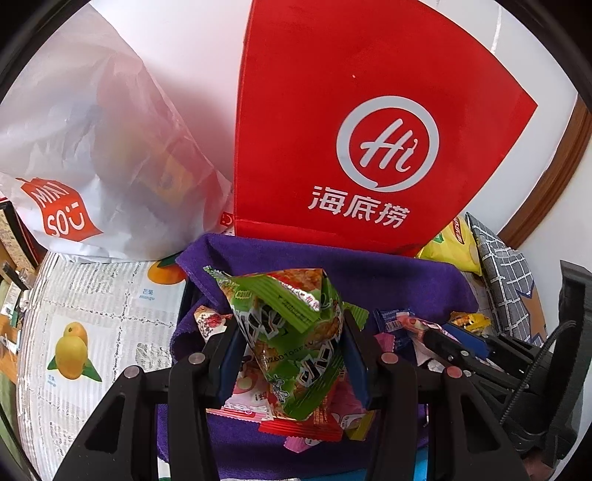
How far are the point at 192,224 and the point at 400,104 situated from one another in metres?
0.207

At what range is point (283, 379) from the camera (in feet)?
0.297

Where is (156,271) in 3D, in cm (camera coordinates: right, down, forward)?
(-14.5, 1.5, 21.2)

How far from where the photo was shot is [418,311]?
0.801 ft

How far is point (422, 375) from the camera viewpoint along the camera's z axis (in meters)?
0.068

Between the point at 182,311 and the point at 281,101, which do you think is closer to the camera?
the point at 281,101

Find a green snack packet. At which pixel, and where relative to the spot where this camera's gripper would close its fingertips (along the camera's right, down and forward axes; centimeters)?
[292,333], offset (0.0, -0.4, -4.3)

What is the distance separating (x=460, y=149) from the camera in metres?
0.132

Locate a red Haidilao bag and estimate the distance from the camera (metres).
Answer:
(351, 110), 0.124 metres

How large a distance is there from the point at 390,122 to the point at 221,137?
0.199 m

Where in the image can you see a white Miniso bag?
(92, 147)

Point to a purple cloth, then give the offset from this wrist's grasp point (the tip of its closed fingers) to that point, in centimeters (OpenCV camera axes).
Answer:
[388, 274], offset (11.4, -1.4, 12.2)

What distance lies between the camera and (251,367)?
129mm

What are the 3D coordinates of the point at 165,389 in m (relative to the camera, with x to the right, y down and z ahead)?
(-0.046, 0.048, 0.064)

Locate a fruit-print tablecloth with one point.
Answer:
[92, 315]

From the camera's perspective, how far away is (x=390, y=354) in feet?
0.252

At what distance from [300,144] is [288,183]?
0.038 meters

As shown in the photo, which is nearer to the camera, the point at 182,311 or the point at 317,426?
the point at 317,426

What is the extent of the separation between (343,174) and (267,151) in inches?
2.42

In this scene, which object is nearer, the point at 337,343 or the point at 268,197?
the point at 337,343

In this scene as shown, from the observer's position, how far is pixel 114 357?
0.493 feet

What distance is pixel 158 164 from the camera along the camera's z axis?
0.145m
